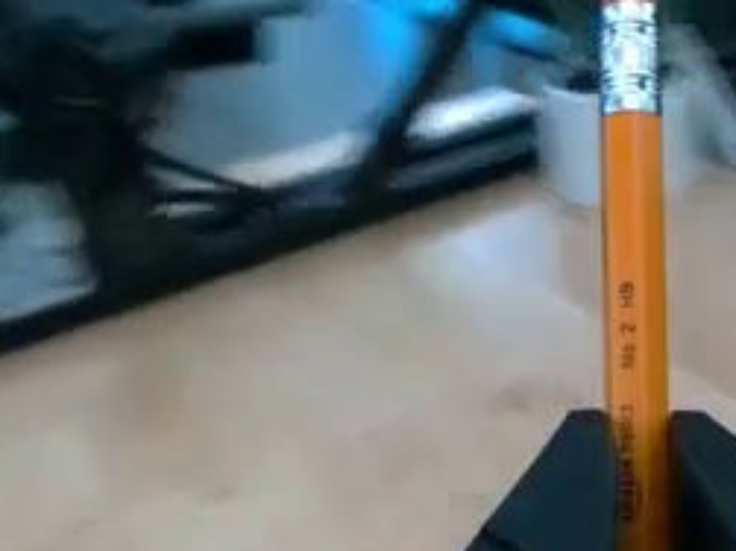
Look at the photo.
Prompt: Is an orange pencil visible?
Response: Yes

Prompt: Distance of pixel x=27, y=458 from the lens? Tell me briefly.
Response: Measured from the camera, pixel x=27, y=458 is 45.0 centimeters away.

